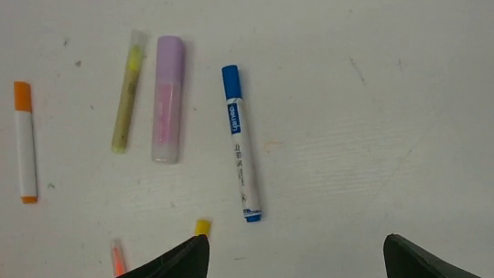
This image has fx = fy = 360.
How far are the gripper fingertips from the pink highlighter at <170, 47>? Something like 26 centimeters.
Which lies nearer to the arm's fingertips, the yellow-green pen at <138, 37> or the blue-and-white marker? The blue-and-white marker sits closer.
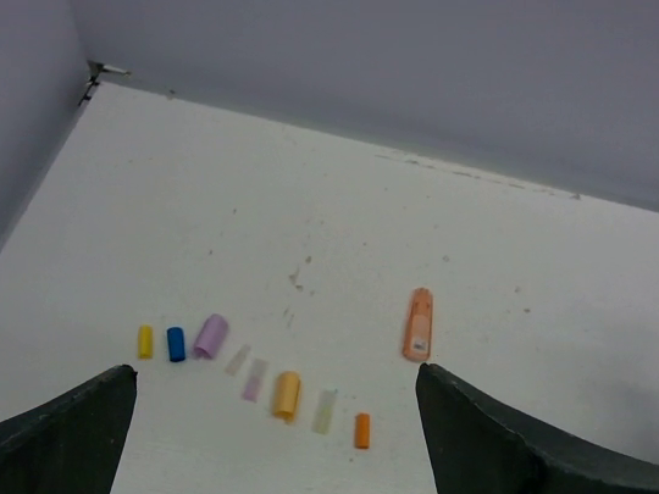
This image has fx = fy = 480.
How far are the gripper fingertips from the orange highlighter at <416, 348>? Something like 36 centimeters.
